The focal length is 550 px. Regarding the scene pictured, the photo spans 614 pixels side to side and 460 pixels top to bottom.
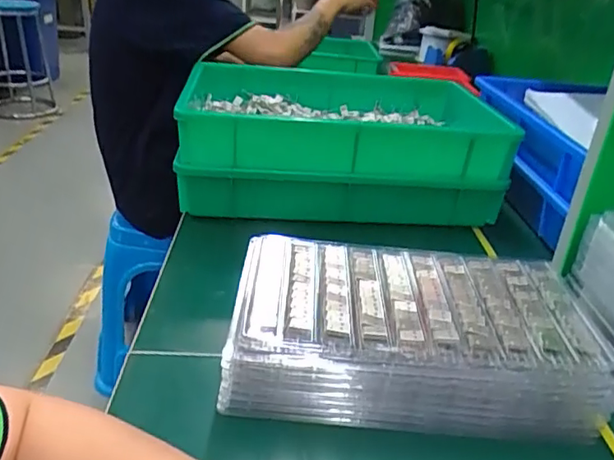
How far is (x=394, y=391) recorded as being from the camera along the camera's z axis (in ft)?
1.359

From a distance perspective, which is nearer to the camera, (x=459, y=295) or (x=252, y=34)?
(x=459, y=295)

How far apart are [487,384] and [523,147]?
18.76 inches

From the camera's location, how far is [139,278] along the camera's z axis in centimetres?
140.6

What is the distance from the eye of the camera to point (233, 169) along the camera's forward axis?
678 millimetres

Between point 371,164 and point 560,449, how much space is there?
0.382 m

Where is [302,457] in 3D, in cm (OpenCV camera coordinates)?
(-0.3, 18.3, 44.3)

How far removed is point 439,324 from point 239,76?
57.2 cm

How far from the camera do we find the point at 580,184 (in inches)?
21.54

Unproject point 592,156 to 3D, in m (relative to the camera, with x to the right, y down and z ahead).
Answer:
(0.278, -0.072, 0.529)

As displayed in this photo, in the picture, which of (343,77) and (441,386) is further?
(343,77)

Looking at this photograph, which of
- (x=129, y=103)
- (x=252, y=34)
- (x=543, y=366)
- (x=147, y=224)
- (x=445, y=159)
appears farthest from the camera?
(x=147, y=224)

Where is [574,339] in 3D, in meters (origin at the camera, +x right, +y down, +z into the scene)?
(0.212, 0.087, 0.431)

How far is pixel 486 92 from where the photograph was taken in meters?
0.907

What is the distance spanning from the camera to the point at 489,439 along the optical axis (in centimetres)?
42.4

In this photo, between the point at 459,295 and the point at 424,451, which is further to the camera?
the point at 459,295

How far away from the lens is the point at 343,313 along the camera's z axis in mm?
440

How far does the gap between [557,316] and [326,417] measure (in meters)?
0.209

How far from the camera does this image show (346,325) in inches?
16.88

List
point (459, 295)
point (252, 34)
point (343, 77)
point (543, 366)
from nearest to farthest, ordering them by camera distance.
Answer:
1. point (543, 366)
2. point (459, 295)
3. point (343, 77)
4. point (252, 34)

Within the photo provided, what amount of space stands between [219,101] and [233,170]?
22.1 cm

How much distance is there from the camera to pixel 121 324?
140.3 centimetres

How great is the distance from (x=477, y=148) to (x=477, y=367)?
35.9 centimetres
